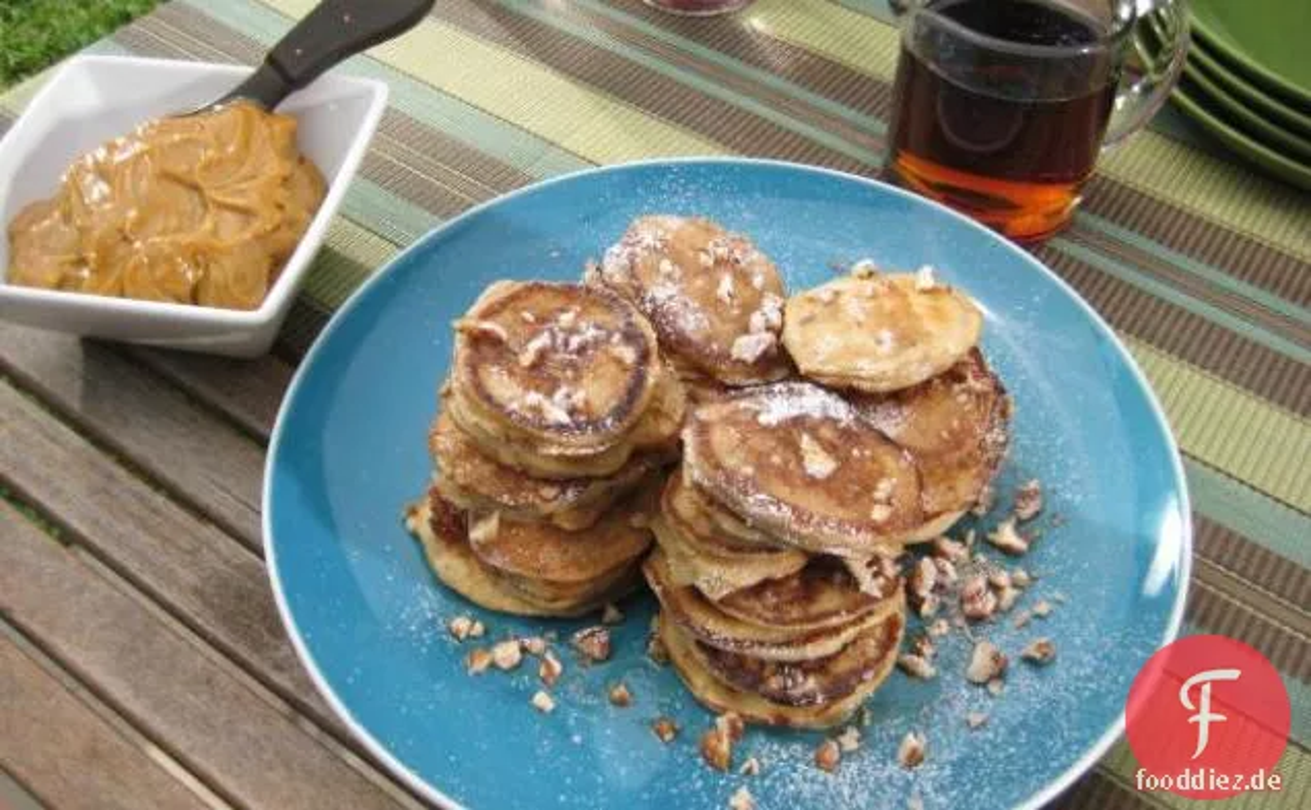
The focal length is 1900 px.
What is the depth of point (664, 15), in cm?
82.0
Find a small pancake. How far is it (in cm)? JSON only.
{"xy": [743, 631], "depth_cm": 53.0}
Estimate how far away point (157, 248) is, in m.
0.622
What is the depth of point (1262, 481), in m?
0.624
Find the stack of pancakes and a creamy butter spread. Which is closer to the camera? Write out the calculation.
Stack of pancakes: pixel (749, 477), depth ~ 51.3 cm
Creamy butter spread: pixel (174, 211), depth ~ 63.8 cm
Depths: 51.3 < 63.8
Answer: stack of pancakes
